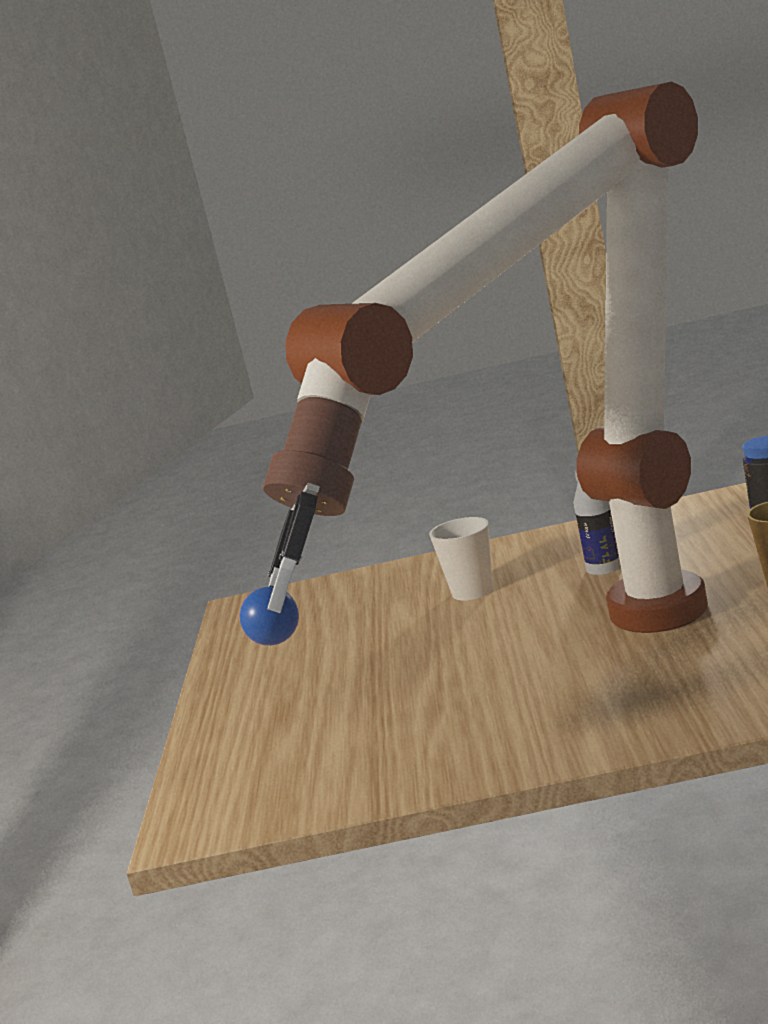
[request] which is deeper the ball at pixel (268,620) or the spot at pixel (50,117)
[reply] The spot at pixel (50,117).
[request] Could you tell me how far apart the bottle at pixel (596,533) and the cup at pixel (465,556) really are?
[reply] About 0.18 metres.
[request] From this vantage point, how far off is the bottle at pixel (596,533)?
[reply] The bottle at pixel (596,533) sits about 1.73 metres away.
